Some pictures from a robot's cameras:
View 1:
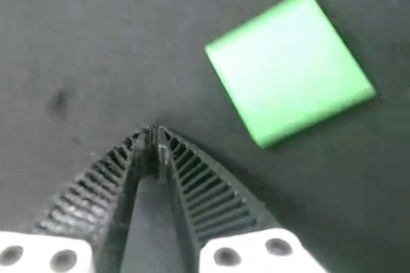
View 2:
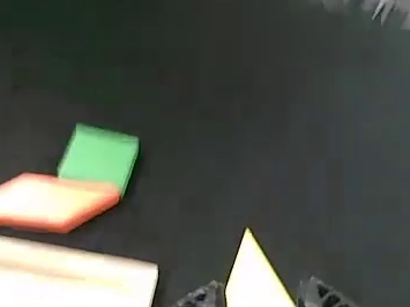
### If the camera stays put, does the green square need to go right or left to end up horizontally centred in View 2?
right

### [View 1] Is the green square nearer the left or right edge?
right

